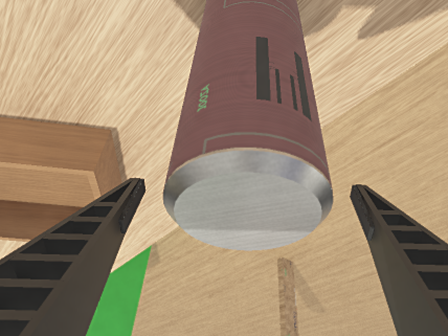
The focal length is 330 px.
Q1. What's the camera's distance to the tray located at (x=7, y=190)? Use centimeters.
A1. 34 centimeters

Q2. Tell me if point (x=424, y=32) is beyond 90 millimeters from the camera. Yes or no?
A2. Yes

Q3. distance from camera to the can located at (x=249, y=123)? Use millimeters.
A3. 92 millimeters

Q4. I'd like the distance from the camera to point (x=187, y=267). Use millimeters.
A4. 2373 millimeters

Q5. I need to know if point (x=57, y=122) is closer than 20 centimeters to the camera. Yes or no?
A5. No

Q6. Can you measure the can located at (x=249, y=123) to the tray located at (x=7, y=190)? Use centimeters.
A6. 33 centimeters

